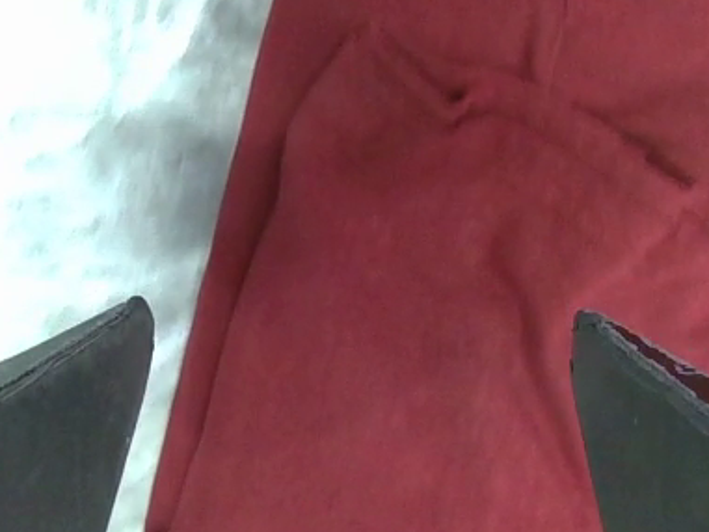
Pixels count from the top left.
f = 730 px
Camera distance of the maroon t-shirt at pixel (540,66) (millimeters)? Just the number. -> 219
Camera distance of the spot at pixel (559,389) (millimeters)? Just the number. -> 267
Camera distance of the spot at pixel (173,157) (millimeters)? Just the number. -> 200
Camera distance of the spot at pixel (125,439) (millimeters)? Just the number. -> 139
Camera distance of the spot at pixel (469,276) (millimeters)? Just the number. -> 244
